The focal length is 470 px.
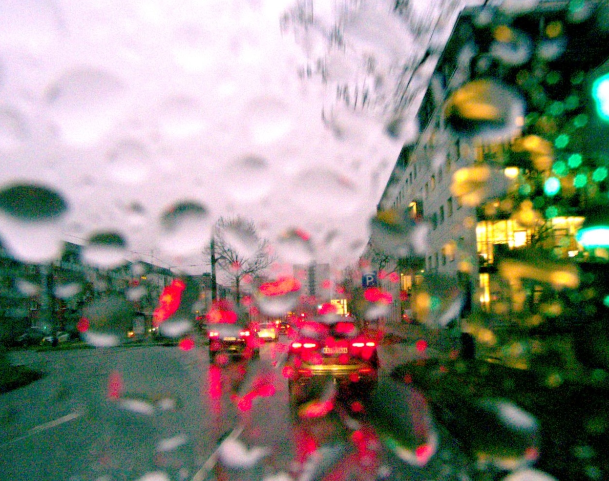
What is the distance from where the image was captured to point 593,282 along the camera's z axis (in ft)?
101

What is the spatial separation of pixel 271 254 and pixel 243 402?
36.5m

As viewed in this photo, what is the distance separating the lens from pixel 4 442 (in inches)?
240

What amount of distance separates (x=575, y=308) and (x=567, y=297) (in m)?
0.93

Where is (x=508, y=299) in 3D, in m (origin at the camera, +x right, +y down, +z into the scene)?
(13.36, 3.84, 30.34)

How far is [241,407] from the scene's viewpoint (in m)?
8.21

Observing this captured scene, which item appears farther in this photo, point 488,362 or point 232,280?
point 232,280

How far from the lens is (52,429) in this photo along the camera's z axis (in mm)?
6967

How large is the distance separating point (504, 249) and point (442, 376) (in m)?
18.5

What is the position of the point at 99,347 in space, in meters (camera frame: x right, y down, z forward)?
(-14.24, 7.40, 32.71)

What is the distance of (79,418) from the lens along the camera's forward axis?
7.53 m

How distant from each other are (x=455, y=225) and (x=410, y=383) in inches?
1128

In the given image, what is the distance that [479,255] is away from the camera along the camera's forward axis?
31.4 m

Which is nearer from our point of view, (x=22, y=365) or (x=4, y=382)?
(x=4, y=382)

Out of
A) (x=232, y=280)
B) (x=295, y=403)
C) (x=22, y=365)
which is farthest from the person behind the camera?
(x=232, y=280)

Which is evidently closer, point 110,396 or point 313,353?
point 313,353

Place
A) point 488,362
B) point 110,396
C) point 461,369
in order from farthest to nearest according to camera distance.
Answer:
point 488,362
point 461,369
point 110,396

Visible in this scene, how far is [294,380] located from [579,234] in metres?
24.4

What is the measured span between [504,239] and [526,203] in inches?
839

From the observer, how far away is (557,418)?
531cm

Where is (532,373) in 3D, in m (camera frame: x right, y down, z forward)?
(4.82, 2.77, 9.54)

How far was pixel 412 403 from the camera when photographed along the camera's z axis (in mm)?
8301

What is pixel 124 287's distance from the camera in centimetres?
4599
